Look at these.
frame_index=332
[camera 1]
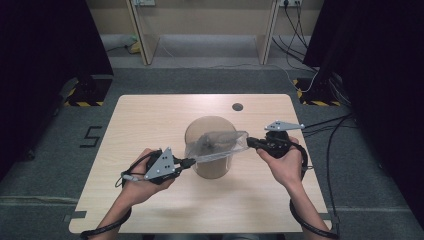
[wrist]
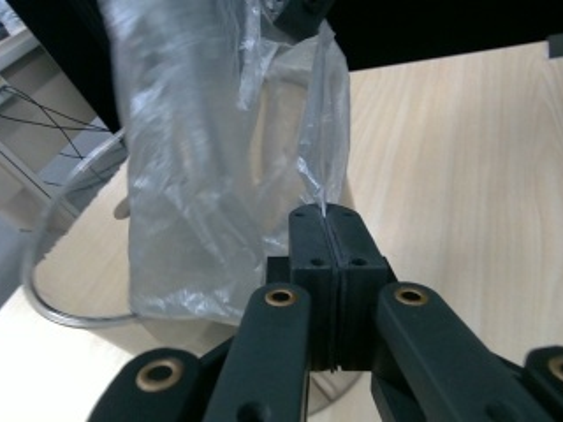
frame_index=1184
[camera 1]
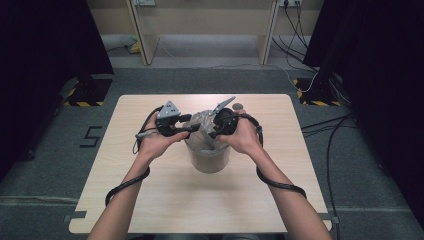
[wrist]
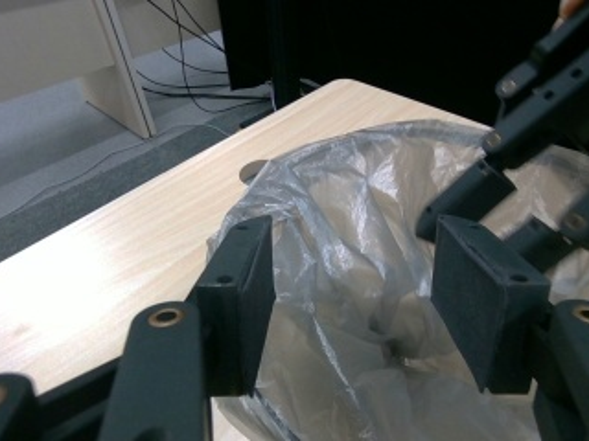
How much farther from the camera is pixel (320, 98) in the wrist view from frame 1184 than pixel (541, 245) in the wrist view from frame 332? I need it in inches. 12.0 inches
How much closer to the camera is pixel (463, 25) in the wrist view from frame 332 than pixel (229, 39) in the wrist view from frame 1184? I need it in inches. 25.4 inches
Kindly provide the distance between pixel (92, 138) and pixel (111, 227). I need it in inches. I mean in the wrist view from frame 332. 72.3 inches
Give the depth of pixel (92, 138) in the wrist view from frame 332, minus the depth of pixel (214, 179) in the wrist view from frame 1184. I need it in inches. 64.2 inches
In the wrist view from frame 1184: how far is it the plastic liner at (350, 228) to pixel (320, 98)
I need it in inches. 17.3 inches
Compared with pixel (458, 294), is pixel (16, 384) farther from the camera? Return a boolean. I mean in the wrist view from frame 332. true
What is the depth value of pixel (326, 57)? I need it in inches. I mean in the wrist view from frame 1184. 56.3 inches
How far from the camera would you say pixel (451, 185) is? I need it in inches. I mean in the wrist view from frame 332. 12.9 inches
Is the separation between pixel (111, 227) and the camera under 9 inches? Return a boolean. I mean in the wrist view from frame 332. false
